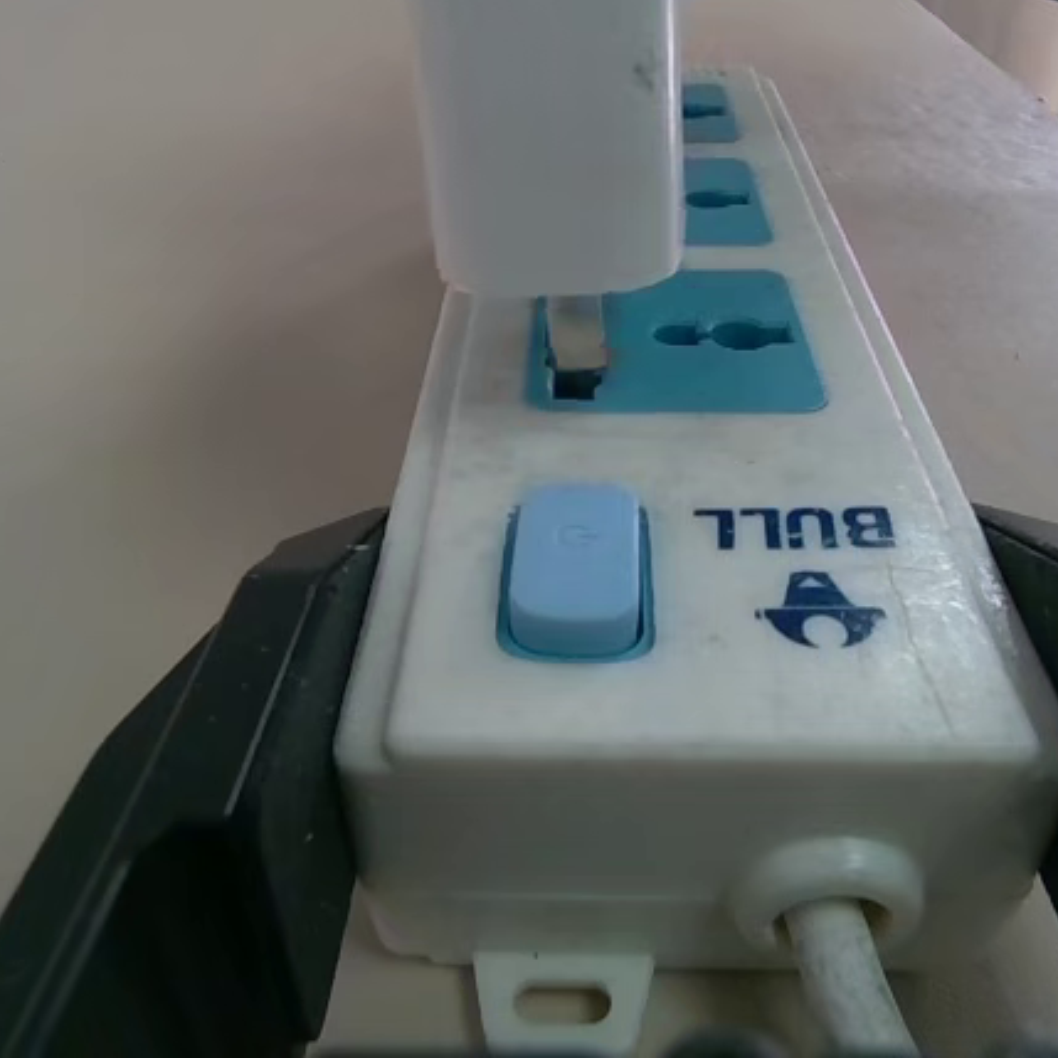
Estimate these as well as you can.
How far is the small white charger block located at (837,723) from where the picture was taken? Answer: Around 7.4 cm.
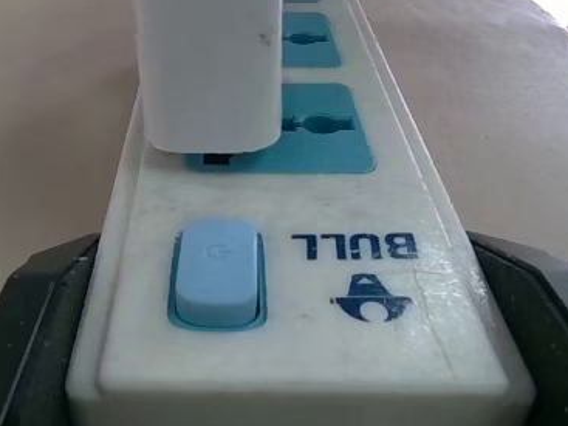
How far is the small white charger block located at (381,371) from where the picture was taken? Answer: Around 7.4 cm.
